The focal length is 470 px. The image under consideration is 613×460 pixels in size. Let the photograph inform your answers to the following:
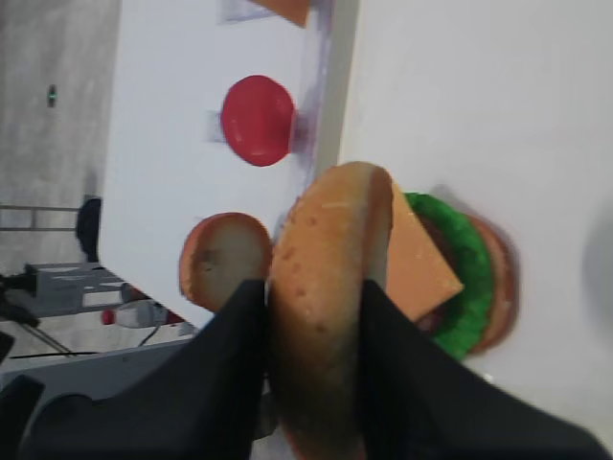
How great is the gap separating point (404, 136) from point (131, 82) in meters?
0.493

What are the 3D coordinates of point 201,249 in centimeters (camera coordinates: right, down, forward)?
(-9.4, 3.0, 40.6)

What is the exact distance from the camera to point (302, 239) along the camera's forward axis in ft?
0.361

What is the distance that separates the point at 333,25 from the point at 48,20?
428.0 centimetres

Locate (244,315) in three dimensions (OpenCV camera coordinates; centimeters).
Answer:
(-1.3, 2.1, 9.6)

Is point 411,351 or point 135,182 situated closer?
point 411,351

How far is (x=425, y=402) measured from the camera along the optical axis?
6.6 cm

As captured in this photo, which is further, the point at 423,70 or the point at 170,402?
the point at 423,70

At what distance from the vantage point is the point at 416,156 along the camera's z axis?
0.364 meters

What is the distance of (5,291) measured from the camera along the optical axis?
1.175 metres

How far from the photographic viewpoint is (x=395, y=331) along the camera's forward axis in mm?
90

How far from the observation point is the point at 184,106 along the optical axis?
601mm

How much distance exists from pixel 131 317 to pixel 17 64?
13.840 feet

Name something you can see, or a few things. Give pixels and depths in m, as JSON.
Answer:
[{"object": "bun", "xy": [330, 278], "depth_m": 0.102}]

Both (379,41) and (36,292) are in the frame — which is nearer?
(379,41)

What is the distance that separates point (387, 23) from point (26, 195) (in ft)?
14.557

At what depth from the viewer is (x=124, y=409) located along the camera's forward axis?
64 mm

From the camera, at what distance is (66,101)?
354.0cm
